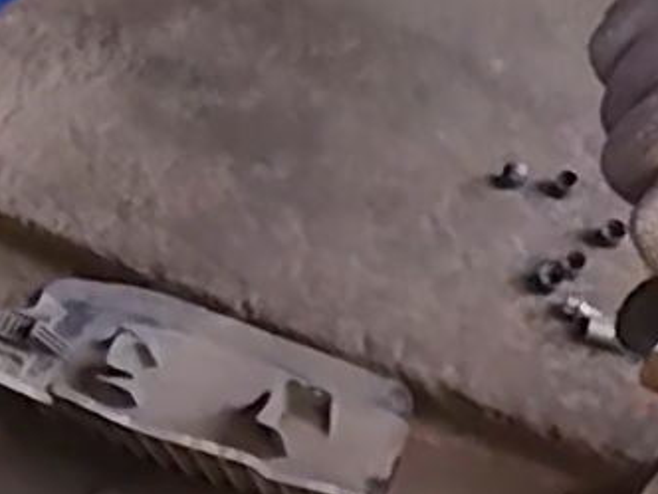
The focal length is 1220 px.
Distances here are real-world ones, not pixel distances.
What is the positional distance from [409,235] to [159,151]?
0.304m

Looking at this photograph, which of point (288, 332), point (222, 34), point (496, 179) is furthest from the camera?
point (222, 34)

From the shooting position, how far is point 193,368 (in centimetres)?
121.4

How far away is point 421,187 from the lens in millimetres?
1337

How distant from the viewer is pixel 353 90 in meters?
1.439

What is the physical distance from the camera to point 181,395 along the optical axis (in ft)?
3.955

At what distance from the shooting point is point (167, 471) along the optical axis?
1.138 meters

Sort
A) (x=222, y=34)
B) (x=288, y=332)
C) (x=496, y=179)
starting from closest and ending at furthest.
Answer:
(x=288, y=332) → (x=496, y=179) → (x=222, y=34)

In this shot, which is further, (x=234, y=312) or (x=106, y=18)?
(x=106, y=18)

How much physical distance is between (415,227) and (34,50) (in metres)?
0.533

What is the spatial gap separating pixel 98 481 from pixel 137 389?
130 millimetres

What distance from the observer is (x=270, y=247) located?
1276 millimetres

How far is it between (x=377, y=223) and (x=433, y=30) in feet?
1.190

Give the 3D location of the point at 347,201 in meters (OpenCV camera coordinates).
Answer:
(0.020, -0.049, 1.323)

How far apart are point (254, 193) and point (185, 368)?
0.224 meters

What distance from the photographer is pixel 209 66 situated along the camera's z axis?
4.992ft

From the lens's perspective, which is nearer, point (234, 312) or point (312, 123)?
point (234, 312)

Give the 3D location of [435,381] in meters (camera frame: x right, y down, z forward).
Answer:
(0.103, 0.131, 1.176)

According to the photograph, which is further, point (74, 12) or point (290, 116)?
point (74, 12)

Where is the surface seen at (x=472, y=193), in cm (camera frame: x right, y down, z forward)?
(15.8, -5.9, 134.4)

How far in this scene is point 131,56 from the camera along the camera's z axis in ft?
4.955

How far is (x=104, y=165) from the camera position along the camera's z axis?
1.392 m

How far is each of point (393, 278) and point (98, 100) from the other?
45.1 cm
